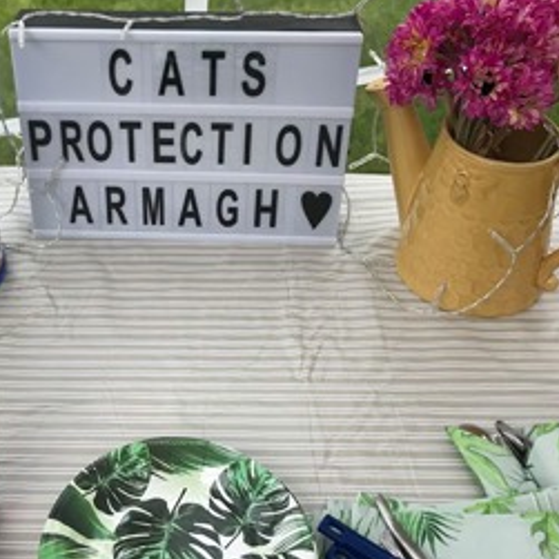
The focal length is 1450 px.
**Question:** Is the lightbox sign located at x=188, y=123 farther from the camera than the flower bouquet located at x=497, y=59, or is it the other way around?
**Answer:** the lightbox sign

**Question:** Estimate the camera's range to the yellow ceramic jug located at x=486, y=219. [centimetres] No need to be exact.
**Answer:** 116 cm

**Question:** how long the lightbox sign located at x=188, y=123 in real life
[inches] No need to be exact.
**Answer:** 11 in

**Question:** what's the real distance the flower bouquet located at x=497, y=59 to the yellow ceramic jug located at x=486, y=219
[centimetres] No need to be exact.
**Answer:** 15 cm

